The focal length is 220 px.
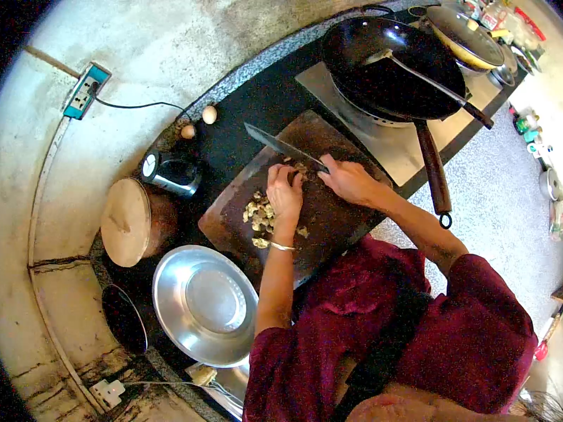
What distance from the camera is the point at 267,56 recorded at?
0.53 meters

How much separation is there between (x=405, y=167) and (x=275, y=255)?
536 millimetres

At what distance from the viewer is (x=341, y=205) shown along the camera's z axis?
0.48 m

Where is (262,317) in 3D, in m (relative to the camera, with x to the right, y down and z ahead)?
(-0.038, 0.193, 0.358)

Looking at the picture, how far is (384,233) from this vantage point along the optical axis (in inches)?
50.05

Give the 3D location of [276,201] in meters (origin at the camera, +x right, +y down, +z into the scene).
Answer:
(-0.010, -0.019, 0.436)

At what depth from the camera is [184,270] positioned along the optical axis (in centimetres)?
53.8

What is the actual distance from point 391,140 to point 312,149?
32.9cm

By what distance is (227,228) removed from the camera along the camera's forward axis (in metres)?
0.54

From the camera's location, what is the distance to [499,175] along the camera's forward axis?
104.5 cm

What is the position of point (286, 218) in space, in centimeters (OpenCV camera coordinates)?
(1.1, 1.5, 43.2)

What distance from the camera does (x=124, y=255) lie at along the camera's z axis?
49.1cm

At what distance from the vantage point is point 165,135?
0.56m

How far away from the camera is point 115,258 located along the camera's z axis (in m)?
0.49
